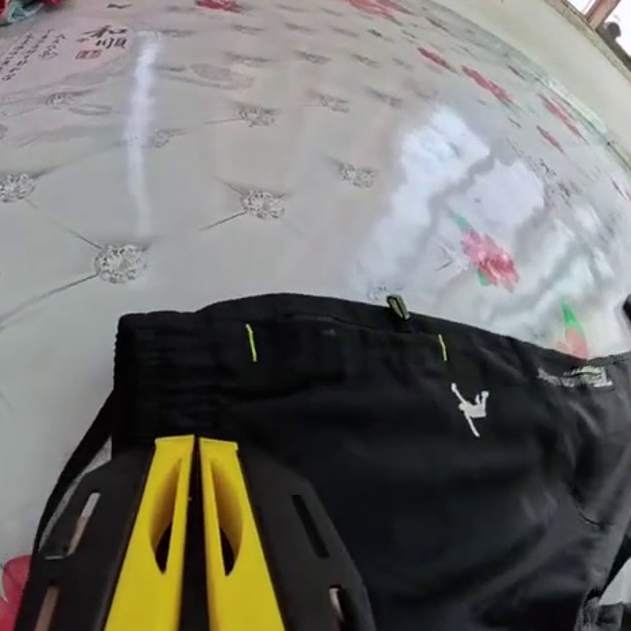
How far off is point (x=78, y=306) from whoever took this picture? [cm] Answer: It's about 19.6 centimeters away.
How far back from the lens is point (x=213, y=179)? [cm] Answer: Roughly 29.1 centimeters from the viewpoint.
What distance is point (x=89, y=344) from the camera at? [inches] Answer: Looks like 7.4 inches.
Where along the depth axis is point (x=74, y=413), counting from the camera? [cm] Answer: Roughly 16.4 centimeters.
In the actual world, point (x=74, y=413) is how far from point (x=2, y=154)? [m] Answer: Around 0.246 meters, point to point.
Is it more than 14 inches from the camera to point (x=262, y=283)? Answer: no
